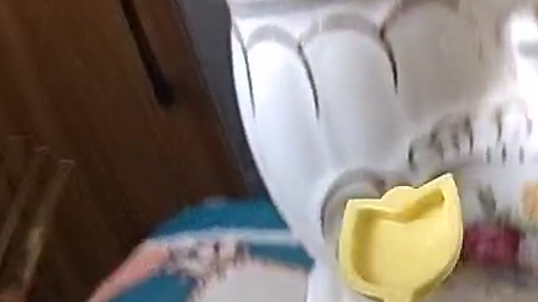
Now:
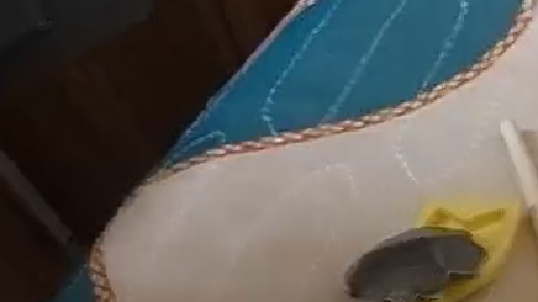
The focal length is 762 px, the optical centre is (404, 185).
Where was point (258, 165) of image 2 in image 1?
out of view
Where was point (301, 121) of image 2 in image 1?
out of view
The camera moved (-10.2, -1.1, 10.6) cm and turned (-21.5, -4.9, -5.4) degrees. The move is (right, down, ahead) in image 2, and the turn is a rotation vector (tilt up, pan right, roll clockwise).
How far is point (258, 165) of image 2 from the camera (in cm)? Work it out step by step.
Match in image 1: out of view, so can't triangulate
Depth by eye ≈ 18.5 cm
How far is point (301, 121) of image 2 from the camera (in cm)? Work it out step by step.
Match in image 1: out of view, so can't triangulate
Depth by eye ≈ 19.2 cm
